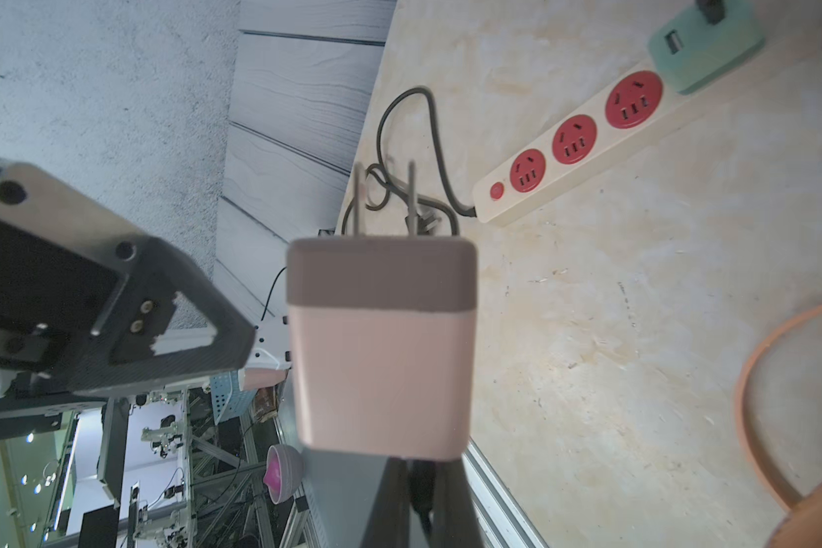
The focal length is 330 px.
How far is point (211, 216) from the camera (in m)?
0.723
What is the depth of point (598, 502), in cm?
27.8
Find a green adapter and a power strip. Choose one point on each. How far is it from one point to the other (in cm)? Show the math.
Green adapter: at (705, 42), depth ≈ 18.2 cm
Power strip: at (578, 145), depth ≈ 27.6 cm
Difference in the image plane ≈ 2.7 cm
Depth difference = 27.6 - 18.2 = 9.4 cm
Straight-line distance = √(difference in the image plane² + depth difference²) = √(2.7² + 9.4²) = 9.8 cm
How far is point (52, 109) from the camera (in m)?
0.521
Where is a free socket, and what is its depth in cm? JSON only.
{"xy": [634, 100], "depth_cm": 24.5}
